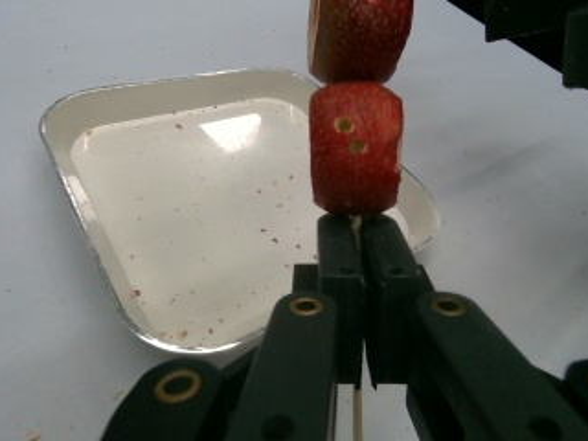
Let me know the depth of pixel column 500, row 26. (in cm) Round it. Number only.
20
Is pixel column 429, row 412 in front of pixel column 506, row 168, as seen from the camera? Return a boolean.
true
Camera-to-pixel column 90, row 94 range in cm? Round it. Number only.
20
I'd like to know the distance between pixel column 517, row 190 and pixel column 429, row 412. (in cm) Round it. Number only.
23
